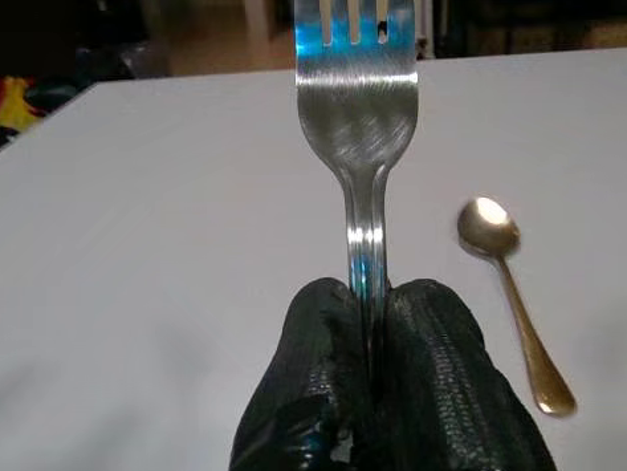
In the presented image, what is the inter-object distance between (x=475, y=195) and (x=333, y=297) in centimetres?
32.7

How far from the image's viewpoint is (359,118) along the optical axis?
0.379ft

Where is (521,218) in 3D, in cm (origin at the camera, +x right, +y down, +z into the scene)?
(14.2, -1.2, 36.1)

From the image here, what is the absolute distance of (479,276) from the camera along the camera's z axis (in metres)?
0.314

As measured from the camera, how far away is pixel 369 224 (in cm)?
10.9

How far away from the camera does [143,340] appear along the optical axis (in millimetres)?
306

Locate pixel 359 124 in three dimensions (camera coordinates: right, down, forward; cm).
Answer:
(1.0, -2.4, 11.5)

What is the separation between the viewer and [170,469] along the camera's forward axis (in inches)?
9.24

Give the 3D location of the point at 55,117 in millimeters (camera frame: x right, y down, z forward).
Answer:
(-357, -163, 761)

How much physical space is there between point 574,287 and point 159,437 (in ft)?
0.768

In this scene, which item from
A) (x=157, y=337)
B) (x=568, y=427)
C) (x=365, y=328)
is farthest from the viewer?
(x=157, y=337)

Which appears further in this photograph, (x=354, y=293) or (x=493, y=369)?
(x=354, y=293)

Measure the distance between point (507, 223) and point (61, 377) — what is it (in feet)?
0.916

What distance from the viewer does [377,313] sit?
0.324 feet

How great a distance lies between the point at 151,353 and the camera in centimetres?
29.7

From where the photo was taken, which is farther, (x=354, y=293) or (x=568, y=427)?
(x=568, y=427)

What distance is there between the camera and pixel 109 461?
0.242m

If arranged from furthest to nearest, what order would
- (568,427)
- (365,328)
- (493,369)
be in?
(568,427)
(365,328)
(493,369)

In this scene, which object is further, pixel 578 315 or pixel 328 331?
pixel 578 315

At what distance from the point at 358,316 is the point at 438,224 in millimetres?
285

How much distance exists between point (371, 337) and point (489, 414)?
36 millimetres

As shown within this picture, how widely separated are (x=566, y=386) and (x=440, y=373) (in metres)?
0.208

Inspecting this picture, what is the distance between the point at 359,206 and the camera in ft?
0.363
